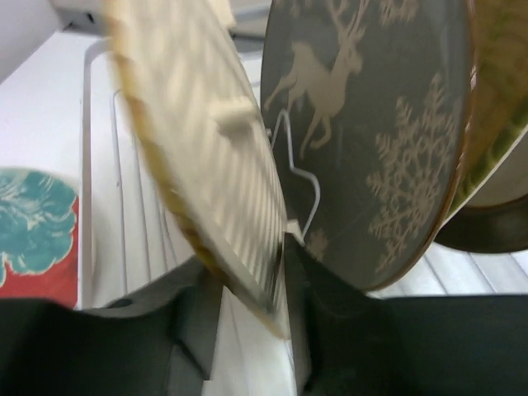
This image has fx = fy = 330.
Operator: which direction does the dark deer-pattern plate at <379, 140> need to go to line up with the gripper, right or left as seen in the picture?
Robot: left
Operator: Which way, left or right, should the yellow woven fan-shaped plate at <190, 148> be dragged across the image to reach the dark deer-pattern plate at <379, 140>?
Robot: right
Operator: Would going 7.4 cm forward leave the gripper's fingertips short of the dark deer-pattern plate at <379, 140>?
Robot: no
